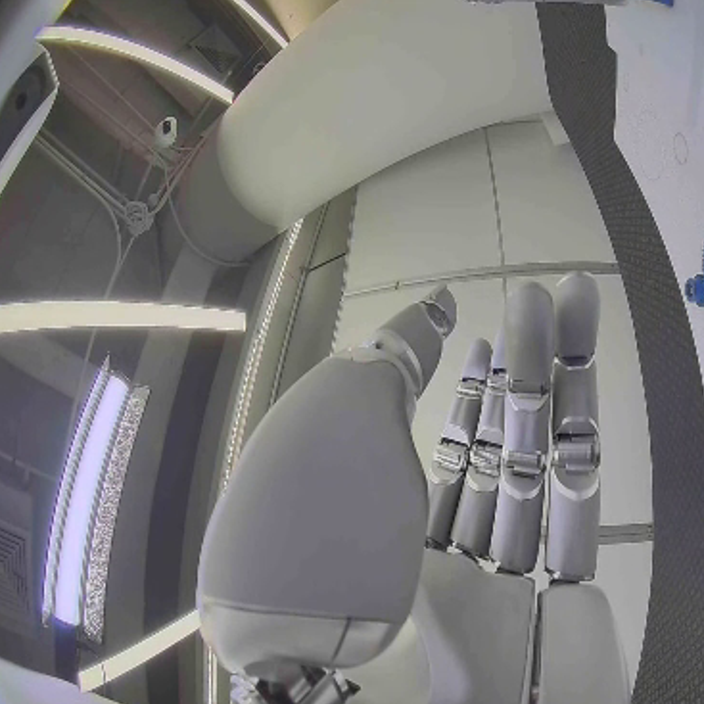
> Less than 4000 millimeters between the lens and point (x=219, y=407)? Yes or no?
yes
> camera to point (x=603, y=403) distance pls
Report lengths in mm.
618 millimeters
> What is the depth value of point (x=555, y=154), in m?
0.974 meters
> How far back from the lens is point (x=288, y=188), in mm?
1453 millimeters
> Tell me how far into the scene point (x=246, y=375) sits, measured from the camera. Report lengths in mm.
1582 millimeters
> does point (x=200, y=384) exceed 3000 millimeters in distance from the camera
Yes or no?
no
